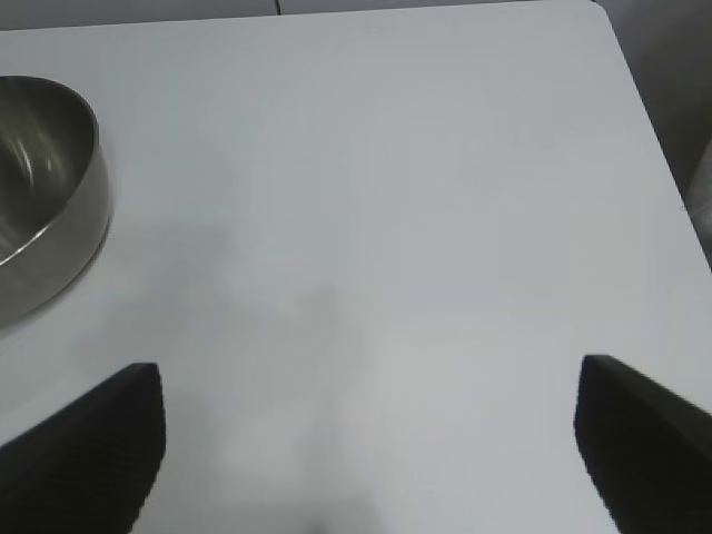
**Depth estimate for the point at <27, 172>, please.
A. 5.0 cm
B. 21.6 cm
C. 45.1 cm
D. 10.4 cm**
C

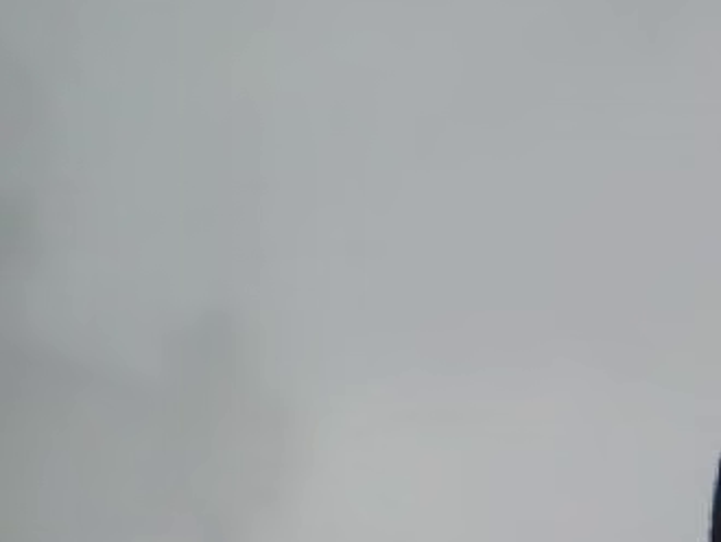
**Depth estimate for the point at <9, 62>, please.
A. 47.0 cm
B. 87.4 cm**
A

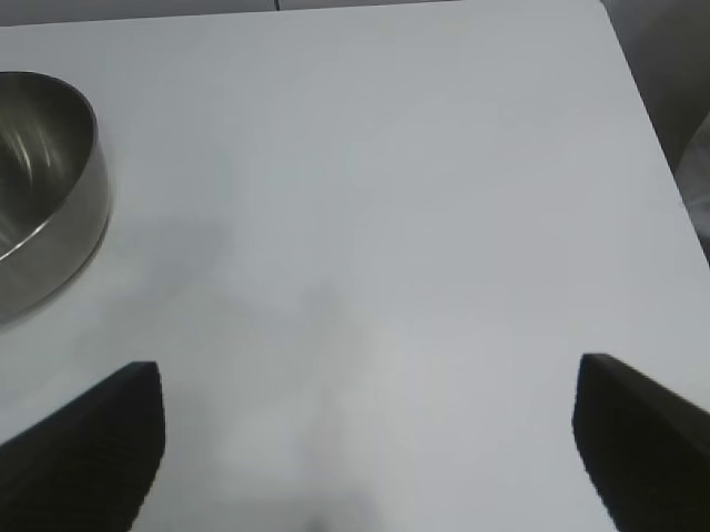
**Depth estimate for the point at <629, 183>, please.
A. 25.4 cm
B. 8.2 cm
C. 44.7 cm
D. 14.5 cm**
C

